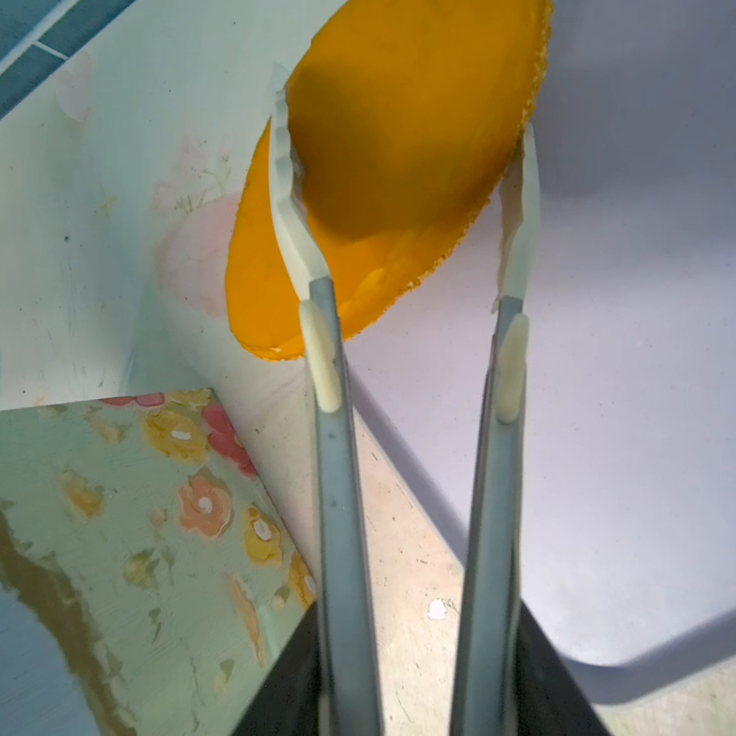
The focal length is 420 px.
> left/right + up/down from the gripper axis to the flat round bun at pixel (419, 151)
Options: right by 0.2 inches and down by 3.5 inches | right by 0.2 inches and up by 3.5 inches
right by 0.2 inches and up by 3.5 inches
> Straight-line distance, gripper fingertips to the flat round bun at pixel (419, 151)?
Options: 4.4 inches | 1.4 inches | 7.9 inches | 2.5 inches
4.4 inches
